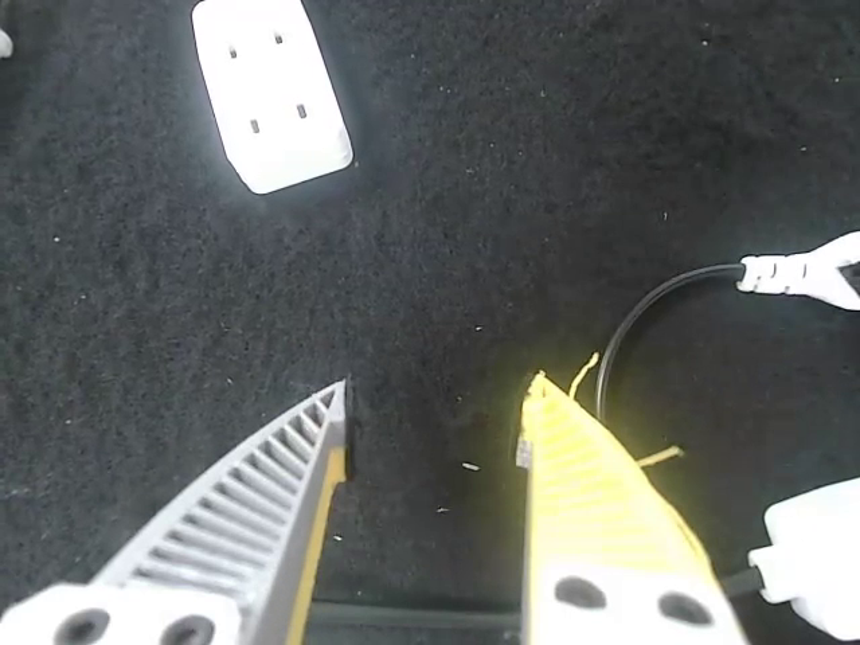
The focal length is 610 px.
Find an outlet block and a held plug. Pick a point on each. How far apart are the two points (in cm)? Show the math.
Outlet block: at (270, 88), depth ≈ 14.9 cm
Held plug: at (806, 269), depth ≈ 15.3 cm
Gap in the image plane ≈ 14.0 cm
Depth gap = 15.3 - 14.9 = 0.4 cm
Straight-line distance = √(gap in the image plane² + depth gap²) = √(14.0² + 0.4²) = 14.0 cm
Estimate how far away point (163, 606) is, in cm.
7.1
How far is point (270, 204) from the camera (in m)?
0.167
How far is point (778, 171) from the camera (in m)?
0.171
